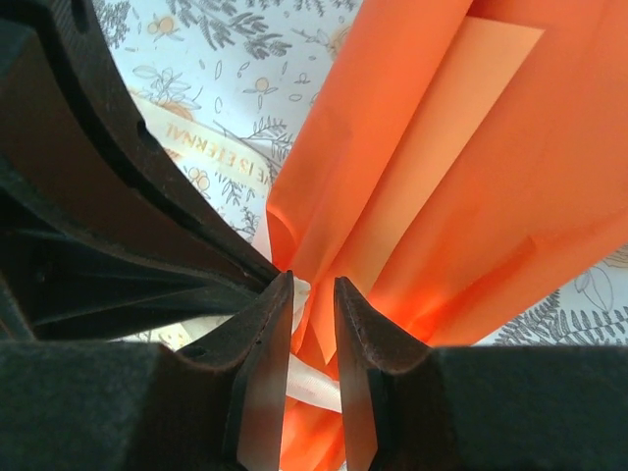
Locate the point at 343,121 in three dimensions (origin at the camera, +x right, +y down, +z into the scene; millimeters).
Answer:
(12, -50, 170)

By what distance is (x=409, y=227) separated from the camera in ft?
0.584

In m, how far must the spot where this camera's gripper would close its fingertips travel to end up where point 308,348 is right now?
0.045

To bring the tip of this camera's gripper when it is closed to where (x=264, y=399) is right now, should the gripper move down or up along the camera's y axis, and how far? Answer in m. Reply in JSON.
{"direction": "down", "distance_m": 0.018}

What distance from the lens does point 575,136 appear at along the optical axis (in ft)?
0.568

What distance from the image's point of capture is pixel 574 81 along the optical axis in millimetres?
170

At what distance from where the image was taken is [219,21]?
266 millimetres

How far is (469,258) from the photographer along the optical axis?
0.189m

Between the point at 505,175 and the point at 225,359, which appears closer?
the point at 225,359

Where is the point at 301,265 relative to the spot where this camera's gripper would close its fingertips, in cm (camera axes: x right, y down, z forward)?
(-0.5, -0.5, 2.4)

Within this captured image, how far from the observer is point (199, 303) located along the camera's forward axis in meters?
0.139

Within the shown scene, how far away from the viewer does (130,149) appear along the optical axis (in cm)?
9.3

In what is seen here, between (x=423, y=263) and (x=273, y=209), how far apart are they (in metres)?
0.079

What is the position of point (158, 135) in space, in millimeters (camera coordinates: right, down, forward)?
(-113, -70, 276)

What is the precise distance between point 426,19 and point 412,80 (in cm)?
2.6

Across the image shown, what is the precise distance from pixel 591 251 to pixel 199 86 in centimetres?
25.3

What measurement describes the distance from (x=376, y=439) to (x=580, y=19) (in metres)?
0.193

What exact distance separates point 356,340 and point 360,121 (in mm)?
109

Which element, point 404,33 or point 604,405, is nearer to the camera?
point 604,405

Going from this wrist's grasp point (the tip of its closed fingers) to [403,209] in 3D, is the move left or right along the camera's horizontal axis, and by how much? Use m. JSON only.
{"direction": "right", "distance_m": 0.040}

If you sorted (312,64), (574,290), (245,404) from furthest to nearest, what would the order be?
1. (312,64)
2. (574,290)
3. (245,404)

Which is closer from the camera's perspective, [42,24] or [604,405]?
[604,405]

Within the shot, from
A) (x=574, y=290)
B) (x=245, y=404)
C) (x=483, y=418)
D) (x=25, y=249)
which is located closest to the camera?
(x=483, y=418)

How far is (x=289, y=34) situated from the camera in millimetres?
254

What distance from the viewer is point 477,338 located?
0.598 feet

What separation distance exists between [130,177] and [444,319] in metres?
0.153

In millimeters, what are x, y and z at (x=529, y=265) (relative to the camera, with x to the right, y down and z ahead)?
(100, 15, 180)
